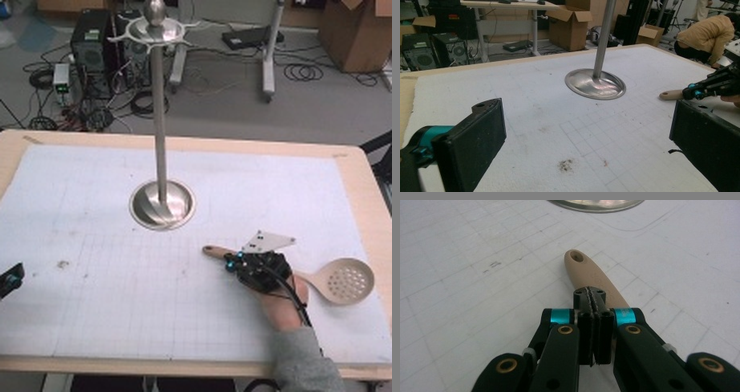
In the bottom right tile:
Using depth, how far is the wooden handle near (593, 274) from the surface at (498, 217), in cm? 13.3 cm
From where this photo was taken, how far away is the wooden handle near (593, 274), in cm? 10.8 cm
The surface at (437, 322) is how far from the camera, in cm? 11.4 cm
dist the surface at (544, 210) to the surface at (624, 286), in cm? 12.4 cm
